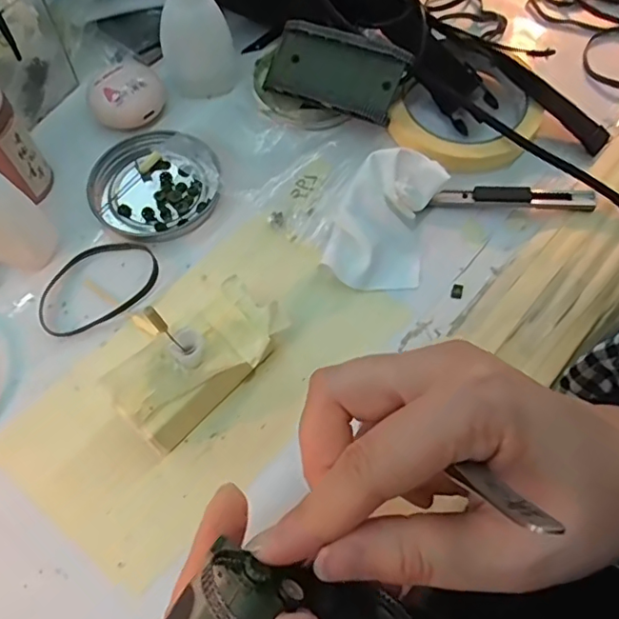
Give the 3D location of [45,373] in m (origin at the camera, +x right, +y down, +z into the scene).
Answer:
(-0.139, 0.034, 0.288)

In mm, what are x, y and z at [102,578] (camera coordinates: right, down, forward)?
(-92, 120, 244)

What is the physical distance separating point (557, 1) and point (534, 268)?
0.241 m

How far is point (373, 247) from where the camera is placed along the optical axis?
30.5 centimetres

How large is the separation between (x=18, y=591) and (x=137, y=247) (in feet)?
0.593

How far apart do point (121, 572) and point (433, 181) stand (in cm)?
25.1

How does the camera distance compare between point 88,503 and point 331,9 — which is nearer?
point 88,503

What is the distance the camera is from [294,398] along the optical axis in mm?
280

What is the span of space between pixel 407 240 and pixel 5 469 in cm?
23.9

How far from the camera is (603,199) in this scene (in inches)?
12.42

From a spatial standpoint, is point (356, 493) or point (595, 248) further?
point (595, 248)

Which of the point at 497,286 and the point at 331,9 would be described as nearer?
the point at 497,286

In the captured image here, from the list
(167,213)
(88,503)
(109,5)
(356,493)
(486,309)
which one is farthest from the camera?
(109,5)

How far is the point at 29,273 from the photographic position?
0.316 meters

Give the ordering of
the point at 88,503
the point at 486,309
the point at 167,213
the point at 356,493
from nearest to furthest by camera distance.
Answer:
the point at 356,493
the point at 88,503
the point at 486,309
the point at 167,213

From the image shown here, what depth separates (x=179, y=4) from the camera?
327 millimetres

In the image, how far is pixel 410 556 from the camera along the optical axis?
157mm

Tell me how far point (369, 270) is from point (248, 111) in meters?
0.146

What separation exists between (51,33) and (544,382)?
364mm

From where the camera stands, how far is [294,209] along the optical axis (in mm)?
322

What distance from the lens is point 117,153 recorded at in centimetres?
34.2

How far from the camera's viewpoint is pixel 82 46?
39.0cm

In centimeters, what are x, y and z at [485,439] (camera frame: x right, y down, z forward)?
(5.0, 3.7, 15.7)
